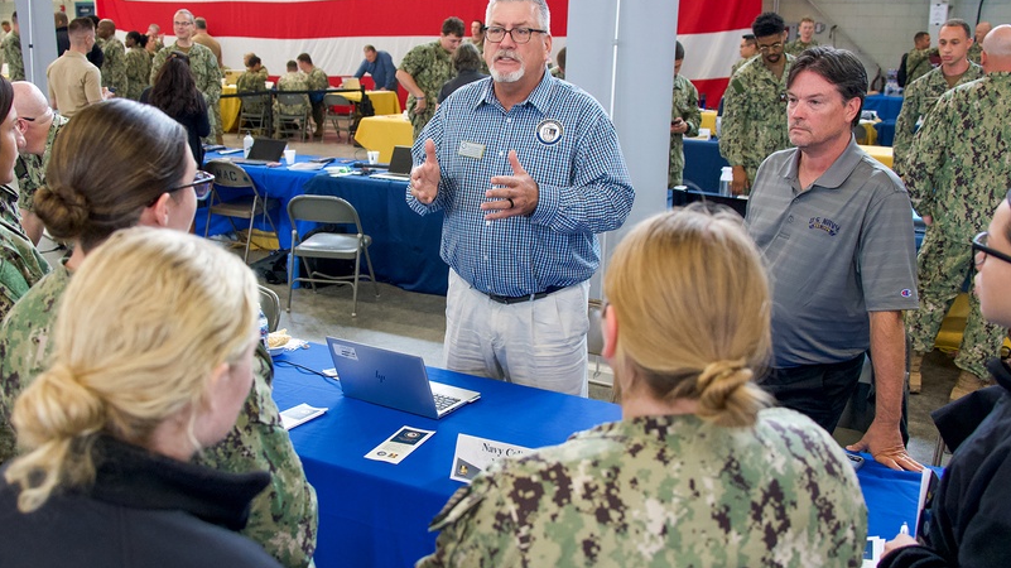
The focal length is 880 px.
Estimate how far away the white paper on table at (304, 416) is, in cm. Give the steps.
Edges: (283, 427), (326, 407)
Physical size: about 11.3 cm
Size in pixels = sqrt((326 - 283)^2 + (427 - 407)^2) = 47 px
Depth = focal length * physical size / size in pixels = 880 * 11.3 / 47 = 211.6 cm
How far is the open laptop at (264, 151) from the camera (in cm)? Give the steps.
Edges: (248, 149), (284, 152)
Physical size: about 25.3 cm
Size in pixels = sqrt((284 - 248)^2 + (152 - 149)^2) = 36 px
Depth = focal length * physical size / size in pixels = 880 * 25.3 / 36 = 618.4 cm
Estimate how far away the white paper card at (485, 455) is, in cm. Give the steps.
Edges: (457, 437), (530, 451)
Physical size: about 15.4 cm
Size in pixels = sqrt((530 - 457)^2 + (451 - 437)^2) = 74 px
Depth = focal length * physical size / size in pixels = 880 * 15.4 / 74 = 183.1 cm
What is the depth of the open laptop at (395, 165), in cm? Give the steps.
Edges: (370, 174), (409, 174)
Physical size: about 25.2 cm
Size in pixels = 409 - 370 = 39 px
Depth = focal length * physical size / size in pixels = 880 * 25.2 / 39 = 568.6 cm
